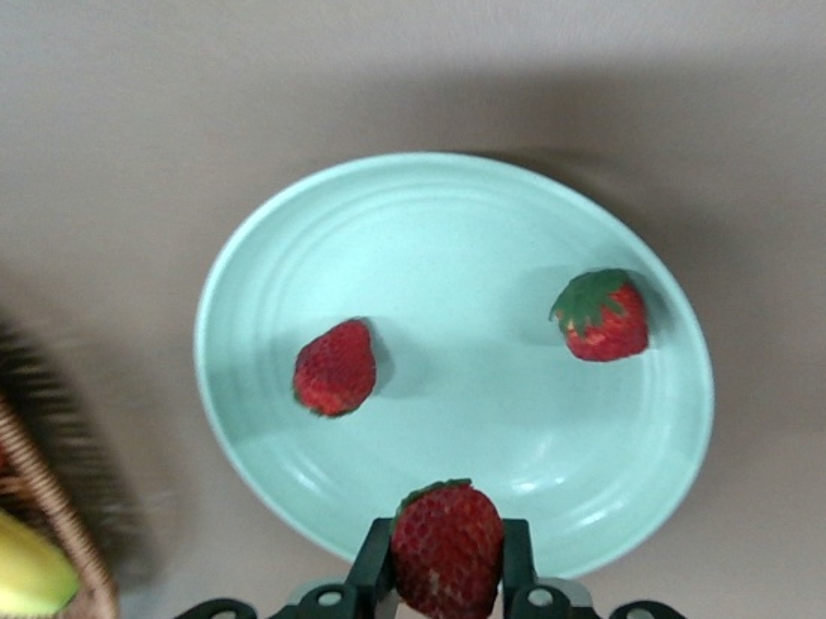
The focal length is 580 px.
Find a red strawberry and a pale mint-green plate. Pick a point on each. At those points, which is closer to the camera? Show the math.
Red strawberry: at (448, 528), depth ≈ 14.4 cm
Pale mint-green plate: at (452, 250), depth ≈ 21.2 cm
Compare the depths: 14.4 < 21.2
Closer to the camera: red strawberry
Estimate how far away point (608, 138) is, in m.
0.192
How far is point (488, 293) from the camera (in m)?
0.219
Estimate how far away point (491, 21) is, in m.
0.180
